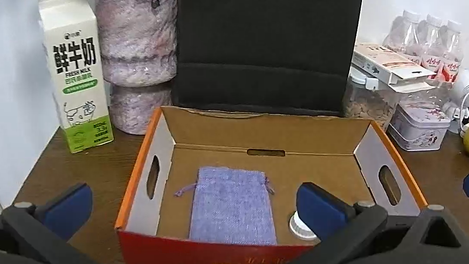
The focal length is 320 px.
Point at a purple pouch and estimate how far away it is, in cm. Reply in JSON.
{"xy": [231, 209], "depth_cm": 37.0}
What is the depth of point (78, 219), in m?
0.122
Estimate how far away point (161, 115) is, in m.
0.449
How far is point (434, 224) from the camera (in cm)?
7.4
